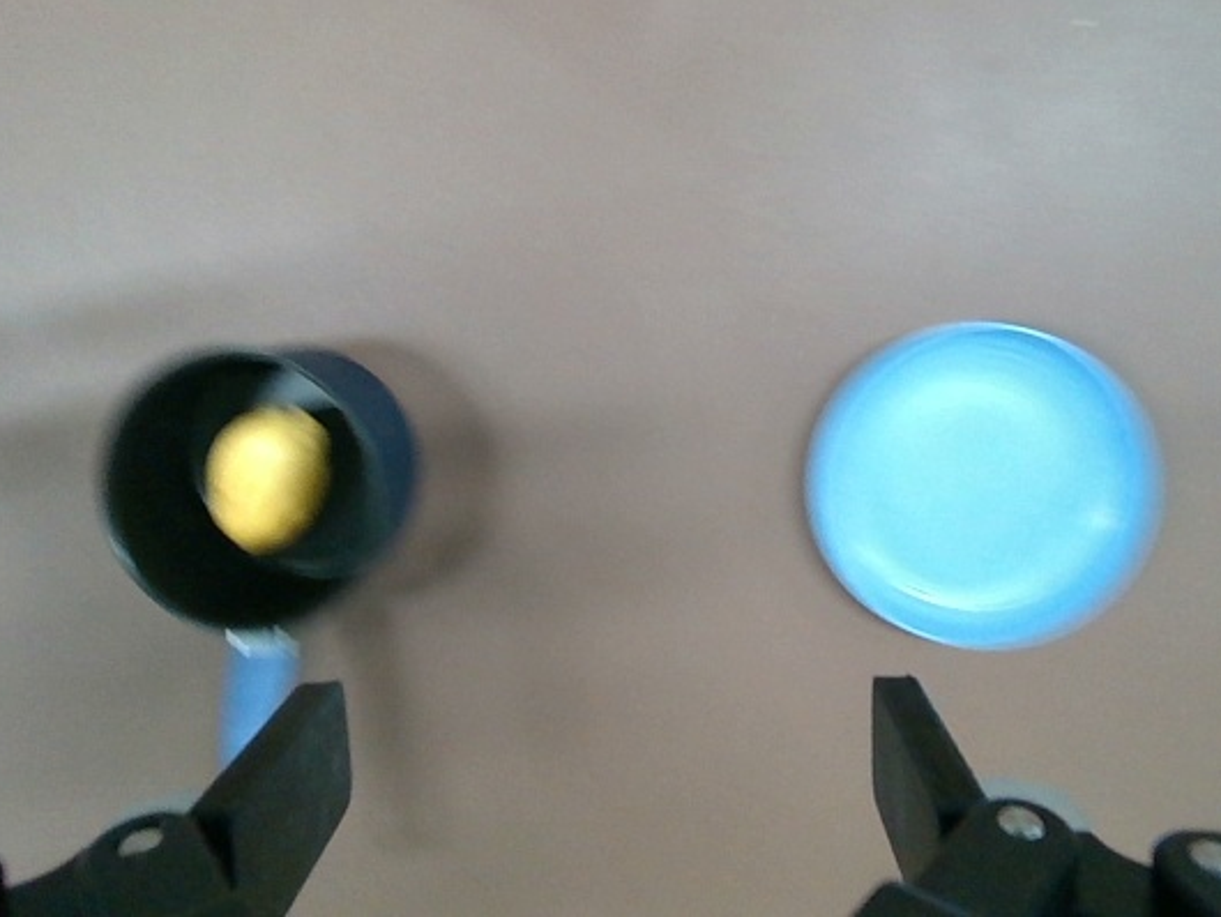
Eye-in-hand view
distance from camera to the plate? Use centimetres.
54.7 cm.
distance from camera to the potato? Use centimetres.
54.5 cm.
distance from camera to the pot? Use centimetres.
56.3 cm.
